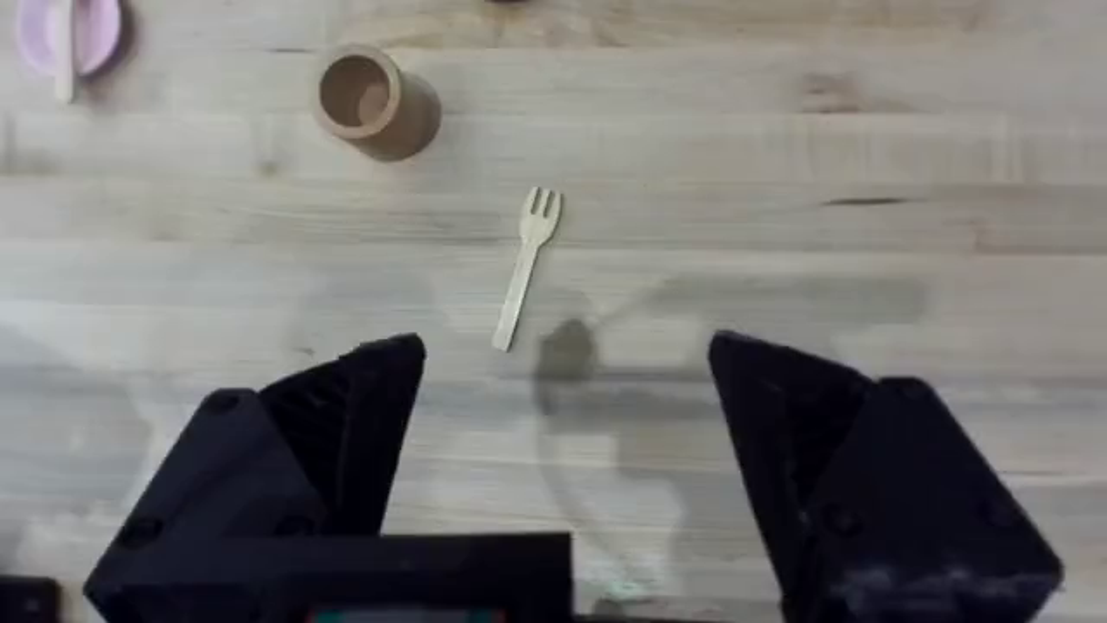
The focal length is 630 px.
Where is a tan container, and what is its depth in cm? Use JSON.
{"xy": [371, 99], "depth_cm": 41.9}
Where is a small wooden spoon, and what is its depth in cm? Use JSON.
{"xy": [64, 42], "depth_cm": 45.1}
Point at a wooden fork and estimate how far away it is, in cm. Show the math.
Position in the image: (524, 269)
Edge pixels: (501, 350), (547, 189)
Size in pixels = √((547 - 501)² + (350 - 189)²) = 167 px
Actual size ≈ 11.2 cm
Depth = focal length · actual size / size in pixels = 630 · 11.2 / 167 = 42.3 cm
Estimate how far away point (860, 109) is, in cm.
41.0
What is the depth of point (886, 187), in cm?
40.7
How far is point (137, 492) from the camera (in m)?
0.45
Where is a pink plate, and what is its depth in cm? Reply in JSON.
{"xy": [101, 28], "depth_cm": 45.1}
